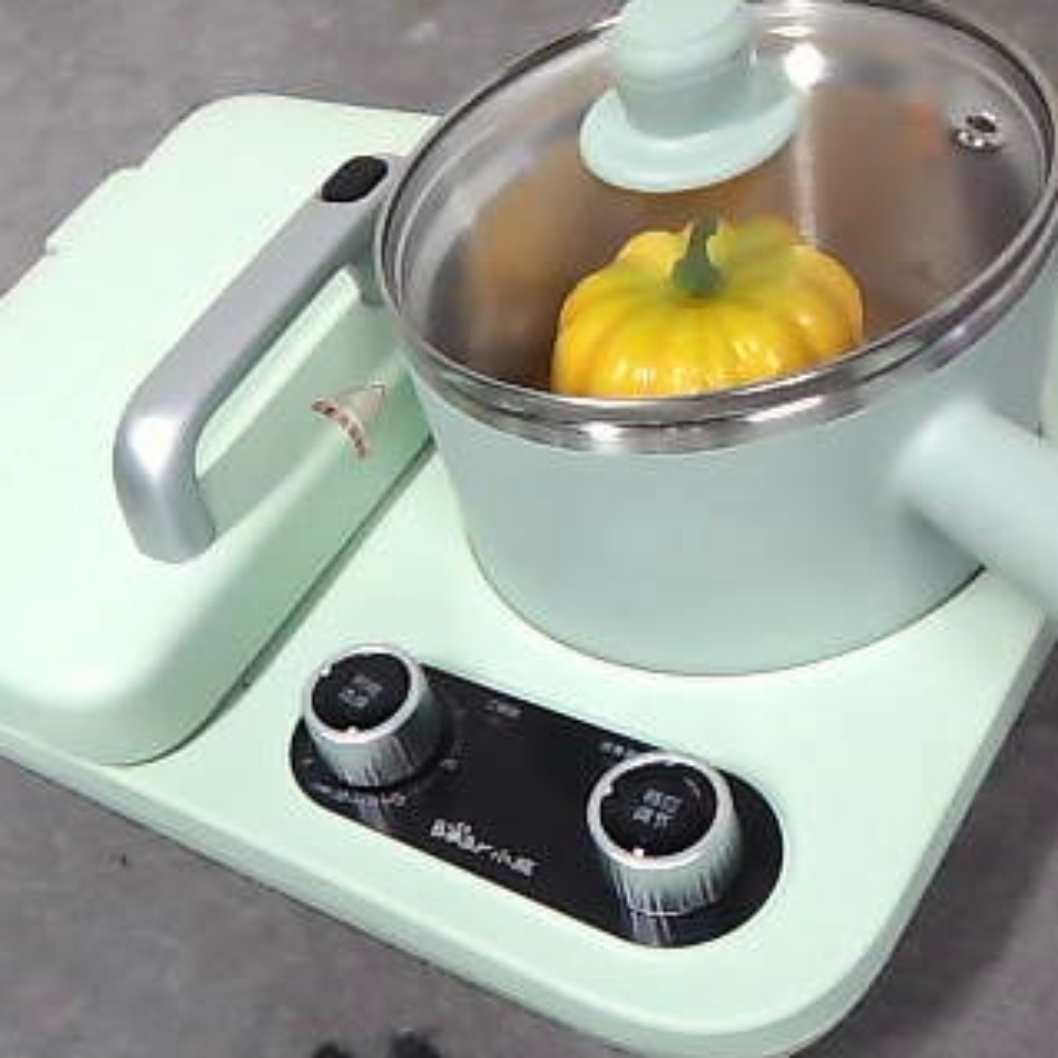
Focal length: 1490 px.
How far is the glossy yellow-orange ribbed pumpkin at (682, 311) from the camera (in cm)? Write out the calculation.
True size ~ 7.9 cm
Edges: (555, 327), (861, 289)
Size in pixels = sqrt((861 - 555)**2 + (327 - 289)**2) = 308 px
Distance = focal length * true size / size in pixels = 1490 * 7.9 / 308 = 38.2 cm
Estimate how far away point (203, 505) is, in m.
0.41
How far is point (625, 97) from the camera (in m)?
0.34
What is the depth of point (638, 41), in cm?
33.2
